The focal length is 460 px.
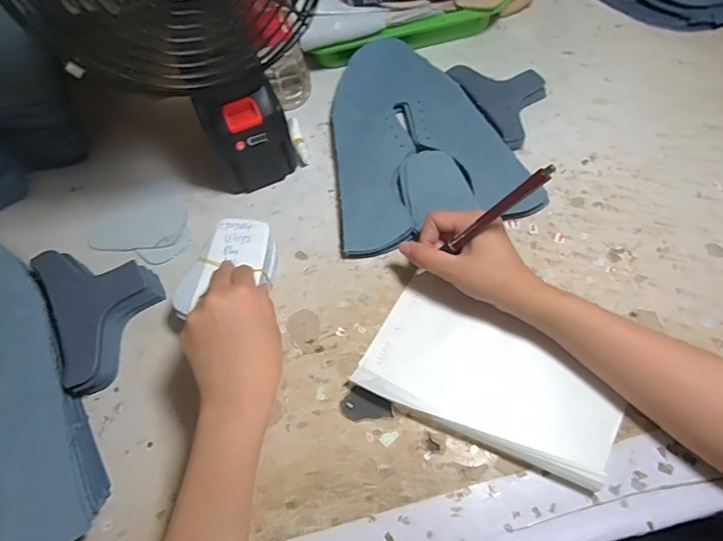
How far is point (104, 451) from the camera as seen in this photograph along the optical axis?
0.377 metres

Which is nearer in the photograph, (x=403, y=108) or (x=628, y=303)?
(x=628, y=303)

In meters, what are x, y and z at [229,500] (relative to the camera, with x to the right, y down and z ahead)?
(-0.087, 0.152, 0.294)

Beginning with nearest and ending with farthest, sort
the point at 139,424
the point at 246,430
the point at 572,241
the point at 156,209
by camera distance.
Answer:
the point at 246,430, the point at 139,424, the point at 572,241, the point at 156,209

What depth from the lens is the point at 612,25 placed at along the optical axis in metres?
0.575

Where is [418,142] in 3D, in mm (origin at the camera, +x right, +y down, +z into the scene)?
(59, -133, 495)

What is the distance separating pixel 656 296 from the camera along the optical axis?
0.407 m

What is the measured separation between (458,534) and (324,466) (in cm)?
11.2

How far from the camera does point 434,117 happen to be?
1.666ft

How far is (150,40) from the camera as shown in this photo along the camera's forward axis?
0.310 metres

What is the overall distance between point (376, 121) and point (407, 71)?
7.9 cm

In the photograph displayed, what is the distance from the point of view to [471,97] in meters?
0.522

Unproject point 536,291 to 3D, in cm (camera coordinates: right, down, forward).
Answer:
(14.0, 1.8, 37.1)

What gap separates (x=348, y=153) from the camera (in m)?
0.490

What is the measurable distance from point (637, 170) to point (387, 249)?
264mm

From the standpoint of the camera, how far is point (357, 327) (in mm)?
414

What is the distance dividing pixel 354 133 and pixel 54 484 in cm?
41.5

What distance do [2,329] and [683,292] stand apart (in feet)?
1.968

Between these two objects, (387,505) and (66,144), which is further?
(66,144)

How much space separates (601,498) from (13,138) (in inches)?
24.83

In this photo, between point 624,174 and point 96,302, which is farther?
point 624,174

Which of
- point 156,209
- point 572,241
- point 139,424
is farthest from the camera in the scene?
point 156,209

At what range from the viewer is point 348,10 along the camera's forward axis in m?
0.540
